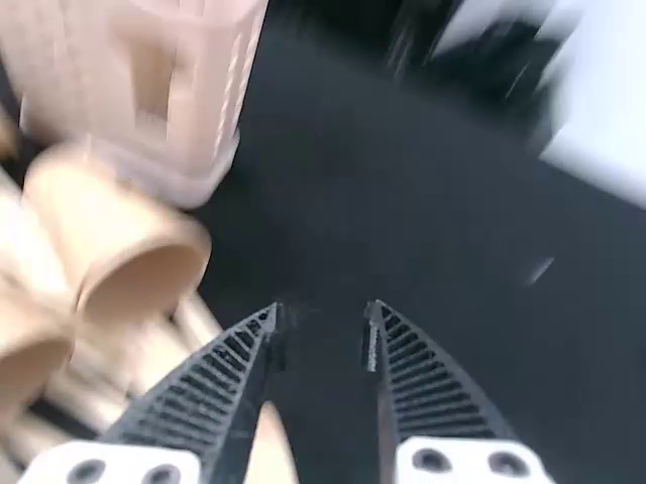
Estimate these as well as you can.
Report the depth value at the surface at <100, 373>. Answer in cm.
25 cm
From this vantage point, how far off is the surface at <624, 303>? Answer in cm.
39 cm
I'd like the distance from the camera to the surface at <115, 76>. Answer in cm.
27 cm
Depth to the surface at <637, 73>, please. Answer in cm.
98 cm
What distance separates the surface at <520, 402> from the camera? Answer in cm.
31 cm
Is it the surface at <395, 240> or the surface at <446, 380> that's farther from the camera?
the surface at <395, 240>
